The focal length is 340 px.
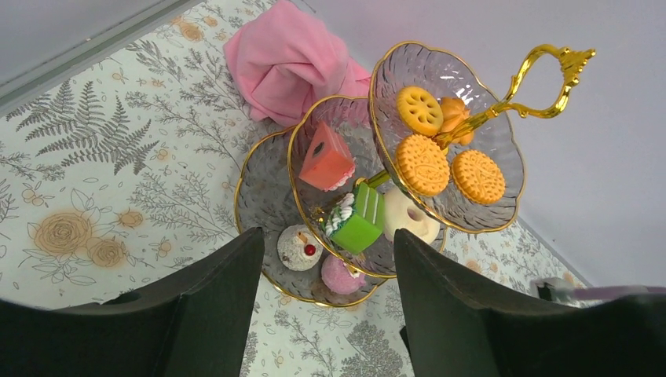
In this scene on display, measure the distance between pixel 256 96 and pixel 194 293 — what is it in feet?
1.27

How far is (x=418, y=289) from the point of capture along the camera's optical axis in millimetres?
107

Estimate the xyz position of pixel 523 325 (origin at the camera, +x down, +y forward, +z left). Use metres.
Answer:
(0.020, 0.050, -0.028)

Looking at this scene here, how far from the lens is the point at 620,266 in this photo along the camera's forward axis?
2.262ft

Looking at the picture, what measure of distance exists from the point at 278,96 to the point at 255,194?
0.13 m

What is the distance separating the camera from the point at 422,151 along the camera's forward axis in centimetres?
24.6

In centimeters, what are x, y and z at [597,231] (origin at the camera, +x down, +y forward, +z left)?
(7.6, 65.0, -51.1)

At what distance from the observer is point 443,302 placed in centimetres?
8.5

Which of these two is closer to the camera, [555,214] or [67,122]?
[67,122]

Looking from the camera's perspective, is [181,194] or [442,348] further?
[181,194]

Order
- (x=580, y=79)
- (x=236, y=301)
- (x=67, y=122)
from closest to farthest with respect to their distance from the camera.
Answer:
(x=236, y=301) < (x=67, y=122) < (x=580, y=79)

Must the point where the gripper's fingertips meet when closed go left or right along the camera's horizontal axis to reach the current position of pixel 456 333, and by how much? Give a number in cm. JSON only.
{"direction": "right", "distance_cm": 3.0}

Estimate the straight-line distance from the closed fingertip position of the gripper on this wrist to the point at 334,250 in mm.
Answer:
169

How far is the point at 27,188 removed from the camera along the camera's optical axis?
31.5cm

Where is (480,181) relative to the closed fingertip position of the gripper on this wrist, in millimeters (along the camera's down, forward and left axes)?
(-28, 116, -117)

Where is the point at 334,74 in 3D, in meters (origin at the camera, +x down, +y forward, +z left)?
(-0.133, 0.381, 0.001)

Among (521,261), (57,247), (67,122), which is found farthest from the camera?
(521,261)

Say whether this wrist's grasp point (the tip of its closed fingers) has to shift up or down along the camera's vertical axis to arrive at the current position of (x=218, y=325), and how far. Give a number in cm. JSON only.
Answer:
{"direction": "down", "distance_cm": 1.8}

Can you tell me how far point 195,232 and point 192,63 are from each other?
0.23 metres

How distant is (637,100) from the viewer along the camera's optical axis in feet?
1.52

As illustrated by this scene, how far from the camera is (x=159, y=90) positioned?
410 millimetres

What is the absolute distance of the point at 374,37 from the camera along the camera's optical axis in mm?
571

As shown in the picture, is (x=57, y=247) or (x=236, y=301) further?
(x=57, y=247)

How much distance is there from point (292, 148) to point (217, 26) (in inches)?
11.62

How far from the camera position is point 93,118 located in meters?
0.36

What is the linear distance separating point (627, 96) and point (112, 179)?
662 millimetres

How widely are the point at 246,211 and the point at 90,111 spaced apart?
199 millimetres
